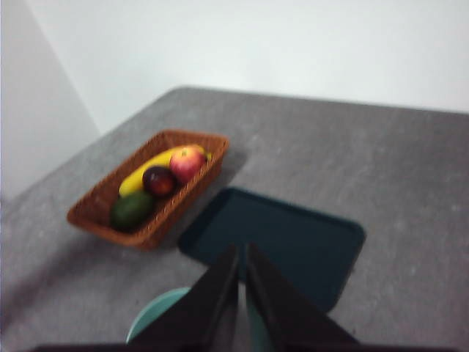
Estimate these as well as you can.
<question>What lateral offset separates the dark tray at <293, 243> from the gripper's fingertips in cm? Leave out the unit. Count right as positive.</question>
<answer>8.1</answer>
<question>Would the dark tray at <293, 243> remain out ahead of the end effector after it moves 50 cm forward? Return a boolean.</question>
<answer>false</answer>
